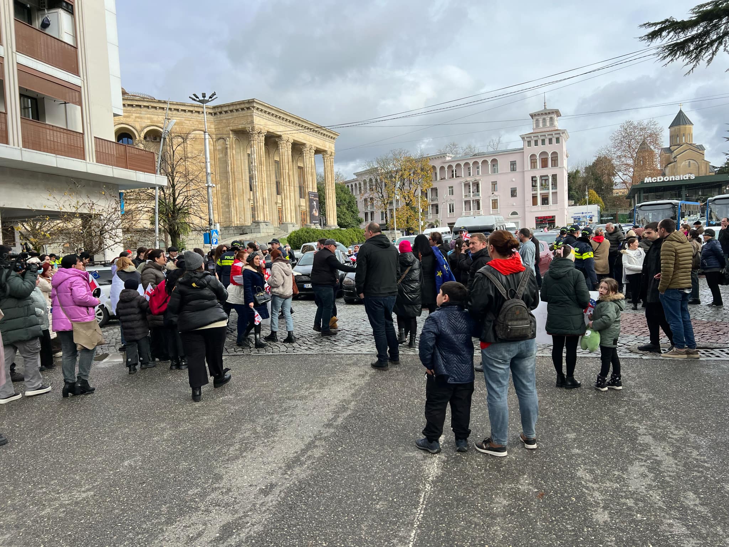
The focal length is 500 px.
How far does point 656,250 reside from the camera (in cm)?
736

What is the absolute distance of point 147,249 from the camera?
1077 centimetres

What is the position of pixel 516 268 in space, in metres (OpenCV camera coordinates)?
(1.27, -0.04, 4.17)

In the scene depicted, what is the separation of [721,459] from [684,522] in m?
1.23

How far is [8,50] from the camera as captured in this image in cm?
1723

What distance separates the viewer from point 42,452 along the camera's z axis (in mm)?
4703

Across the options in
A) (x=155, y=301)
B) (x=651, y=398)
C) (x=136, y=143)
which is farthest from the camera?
(x=136, y=143)

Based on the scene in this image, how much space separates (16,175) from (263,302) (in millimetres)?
14643

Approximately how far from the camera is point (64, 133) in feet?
63.4

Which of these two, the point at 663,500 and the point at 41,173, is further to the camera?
the point at 41,173

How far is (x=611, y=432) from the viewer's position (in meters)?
4.66

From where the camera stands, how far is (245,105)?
51906mm

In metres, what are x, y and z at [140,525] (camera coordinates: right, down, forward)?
(-1.51, 1.70, 3.36)

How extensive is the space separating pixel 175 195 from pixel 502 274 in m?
35.2

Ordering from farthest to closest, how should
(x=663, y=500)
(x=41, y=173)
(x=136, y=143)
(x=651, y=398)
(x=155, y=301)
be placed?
(x=136, y=143) → (x=41, y=173) → (x=155, y=301) → (x=651, y=398) → (x=663, y=500)

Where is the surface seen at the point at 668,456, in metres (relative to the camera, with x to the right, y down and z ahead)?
(2.52, 1.51, 4.14)

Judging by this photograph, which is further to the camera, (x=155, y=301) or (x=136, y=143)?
(x=136, y=143)

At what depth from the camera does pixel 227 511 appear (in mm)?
3506

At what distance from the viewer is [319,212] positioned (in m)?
70.9

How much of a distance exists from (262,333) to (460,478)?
7.36 meters

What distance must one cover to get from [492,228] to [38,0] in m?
21.3

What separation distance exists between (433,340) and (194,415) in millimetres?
3020
